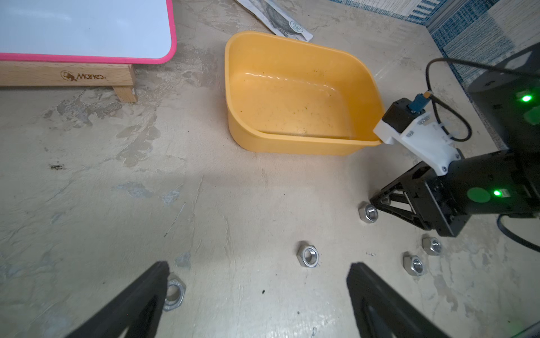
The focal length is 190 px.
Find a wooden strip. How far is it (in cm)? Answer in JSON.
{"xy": [115, 73], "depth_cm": 20.0}
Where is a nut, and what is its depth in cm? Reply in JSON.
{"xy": [432, 245], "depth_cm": 29.1}
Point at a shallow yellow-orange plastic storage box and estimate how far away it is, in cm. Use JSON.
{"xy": [304, 103], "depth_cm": 33.0}
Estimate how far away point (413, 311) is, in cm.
6.3
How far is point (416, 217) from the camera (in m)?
0.24
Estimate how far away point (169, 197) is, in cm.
22.3
